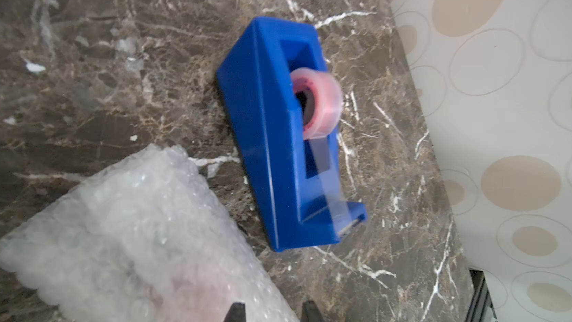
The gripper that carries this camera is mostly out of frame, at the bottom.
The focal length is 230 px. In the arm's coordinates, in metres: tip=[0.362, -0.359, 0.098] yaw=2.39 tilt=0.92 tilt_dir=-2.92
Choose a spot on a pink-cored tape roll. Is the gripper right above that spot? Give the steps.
Pink-cored tape roll: at (314, 84)
Going straight down, the gripper lands at: (201, 287)
Gap right in the picture ≈ 0.036 m
Gap up in the picture ≈ 0.120 m
Picture right, in the arm's axes = (cos(yaw), sin(yaw)) = (cos(2.39), sin(2.39)) = (-0.731, 0.683)
Picture up, in the arm's axes = (-sin(yaw), cos(yaw)) = (-0.683, -0.731)
Move = gap right × picture right + gap up × picture up = 0.036 × (-0.731, 0.683) + 0.120 × (-0.683, -0.731) = (-0.108, -0.063) m
Target = tip + move = (0.362, -0.359) + (-0.108, -0.063) = (0.254, -0.422) m
Length of the move = √((-0.108)² + (-0.063)²) = 0.125 m
Lined up (within 0.02 m)? 0.125 ≥ 0.02, so no
